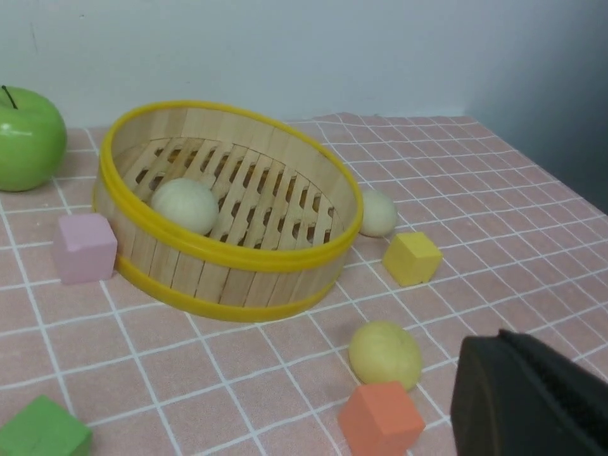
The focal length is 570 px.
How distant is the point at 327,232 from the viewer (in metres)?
0.512

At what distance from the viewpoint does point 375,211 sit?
1.840ft

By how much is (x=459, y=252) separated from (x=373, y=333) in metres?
0.232

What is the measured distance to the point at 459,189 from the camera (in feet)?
2.400

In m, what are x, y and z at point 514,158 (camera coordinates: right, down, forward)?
(0.316, -0.104, 0.882)

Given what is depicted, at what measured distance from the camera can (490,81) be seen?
928 millimetres

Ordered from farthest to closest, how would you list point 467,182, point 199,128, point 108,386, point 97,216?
point 467,182
point 199,128
point 97,216
point 108,386

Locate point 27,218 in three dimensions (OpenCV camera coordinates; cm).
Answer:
(-21.4, -0.7, 43.4)

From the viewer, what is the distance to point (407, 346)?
1.357 ft

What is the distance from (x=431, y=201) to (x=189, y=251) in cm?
37.7

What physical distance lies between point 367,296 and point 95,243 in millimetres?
233

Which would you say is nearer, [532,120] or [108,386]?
[108,386]

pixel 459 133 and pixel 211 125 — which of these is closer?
pixel 211 125

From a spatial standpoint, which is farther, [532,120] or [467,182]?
[532,120]

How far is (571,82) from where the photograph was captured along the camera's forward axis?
107.9 cm

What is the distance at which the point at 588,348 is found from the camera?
0.549m

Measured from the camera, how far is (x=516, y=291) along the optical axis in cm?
58.6

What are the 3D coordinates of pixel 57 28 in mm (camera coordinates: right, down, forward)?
(-210, -170, 483)

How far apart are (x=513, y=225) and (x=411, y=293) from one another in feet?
0.789

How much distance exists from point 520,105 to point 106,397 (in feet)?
3.003

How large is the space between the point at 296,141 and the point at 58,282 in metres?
0.266

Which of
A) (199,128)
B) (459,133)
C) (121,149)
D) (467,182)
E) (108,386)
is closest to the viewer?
(108,386)

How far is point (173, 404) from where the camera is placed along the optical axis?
0.353 metres
